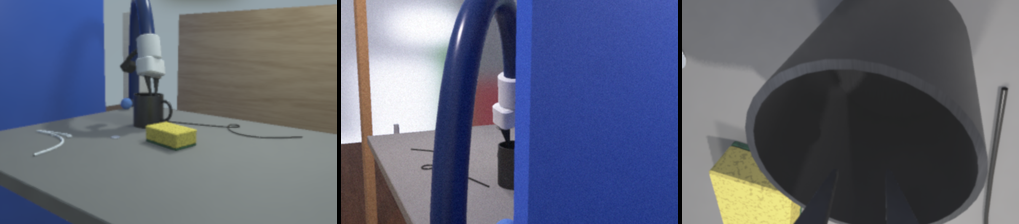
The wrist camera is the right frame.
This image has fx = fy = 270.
How far forward until the jaws are level with the mug (cm)? Use a full sentence.
Depth-wise, along the approach, the mug lies in front of the fingers by 7 cm.
What's the end-effector-frame vertical offset between the gripper's line and the sponge (cm)? Use a full sentence.
In the eye-in-hand camera, the up/down gap between the gripper's aim and the sponge is 8 cm down.
Tool tip moves 11 cm along its heading. Still short of the sponge afterwards?
No.
gripper axis vs the mug: inside 2 cm?
Yes.
Is the gripper more to the left than the sponge is?
No.
